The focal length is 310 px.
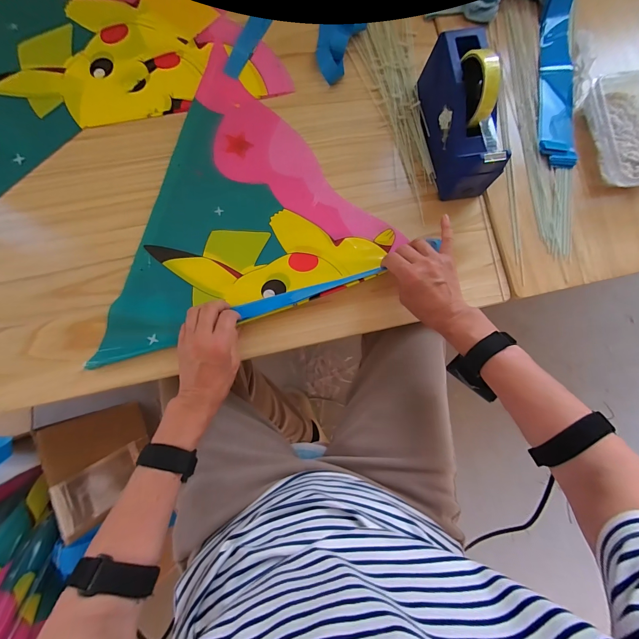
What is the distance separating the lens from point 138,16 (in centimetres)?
49.3

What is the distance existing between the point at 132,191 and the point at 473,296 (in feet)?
1.844

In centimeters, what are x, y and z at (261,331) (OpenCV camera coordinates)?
(-8.6, 1.7, 46.1)

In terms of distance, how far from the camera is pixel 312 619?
0.646 feet

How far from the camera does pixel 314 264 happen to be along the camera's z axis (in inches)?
18.75

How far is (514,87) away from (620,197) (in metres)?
0.253

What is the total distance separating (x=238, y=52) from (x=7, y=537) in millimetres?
925

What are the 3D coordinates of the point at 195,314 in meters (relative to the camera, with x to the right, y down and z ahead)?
(-0.162, -0.007, 0.404)

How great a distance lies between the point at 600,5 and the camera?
56.2 cm

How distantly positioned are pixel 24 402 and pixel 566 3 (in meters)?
1.058

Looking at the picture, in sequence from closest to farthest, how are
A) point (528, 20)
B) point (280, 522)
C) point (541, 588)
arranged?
point (280, 522) → point (528, 20) → point (541, 588)

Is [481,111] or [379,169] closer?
[481,111]

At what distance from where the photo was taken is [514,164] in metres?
0.497

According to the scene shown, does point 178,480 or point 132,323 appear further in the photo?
point 132,323

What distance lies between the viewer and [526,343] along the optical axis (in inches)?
41.68

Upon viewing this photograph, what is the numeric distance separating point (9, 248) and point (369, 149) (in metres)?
0.562

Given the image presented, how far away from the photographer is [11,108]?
467 mm

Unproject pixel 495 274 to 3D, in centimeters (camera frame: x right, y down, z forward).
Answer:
(27.9, -7.1, 49.0)

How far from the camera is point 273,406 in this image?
26.95 inches

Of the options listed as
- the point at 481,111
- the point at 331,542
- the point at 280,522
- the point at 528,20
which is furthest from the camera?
the point at 528,20

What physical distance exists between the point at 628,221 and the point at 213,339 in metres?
0.676

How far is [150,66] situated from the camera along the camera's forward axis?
1.605 feet

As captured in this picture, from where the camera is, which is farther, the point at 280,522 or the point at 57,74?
the point at 57,74
